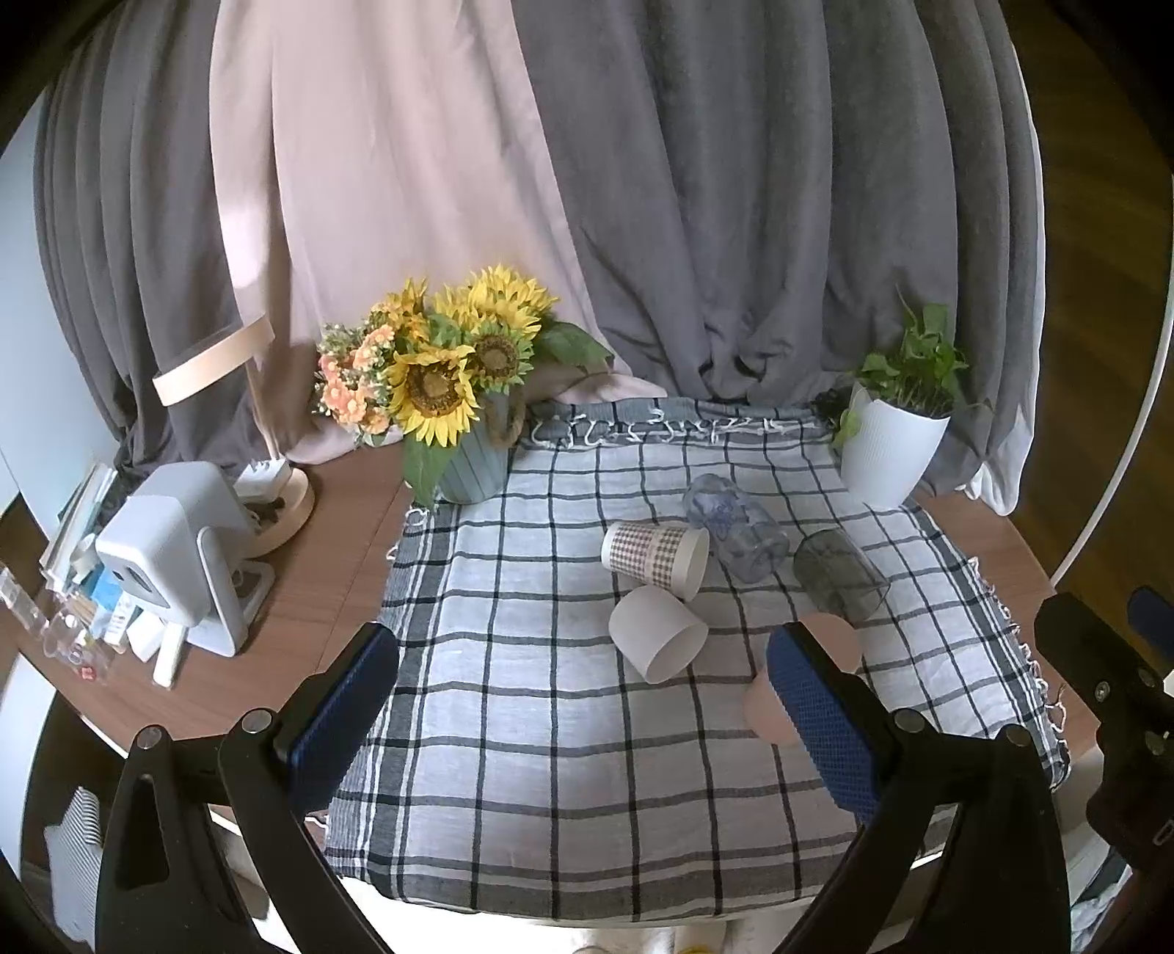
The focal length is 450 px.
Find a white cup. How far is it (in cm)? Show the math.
Pixel: (654, 630)
Edges: (627, 659), (682, 604)
Span in the image = sqrt((682 - 627)**2 + (659 - 604)**2) = 78 px
Physical span ~ 6.4 cm
Depth = focal length * physical span / span in the image = 450 * 6.4 / 78 = 36.9 cm
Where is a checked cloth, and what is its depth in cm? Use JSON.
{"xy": [523, 776], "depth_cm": 30.7}
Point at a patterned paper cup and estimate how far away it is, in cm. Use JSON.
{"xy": [662, 555], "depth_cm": 41.0}
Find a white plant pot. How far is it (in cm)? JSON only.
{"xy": [890, 452], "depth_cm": 45.9}
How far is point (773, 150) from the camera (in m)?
0.390
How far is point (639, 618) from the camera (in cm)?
35.7
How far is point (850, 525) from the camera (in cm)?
49.8
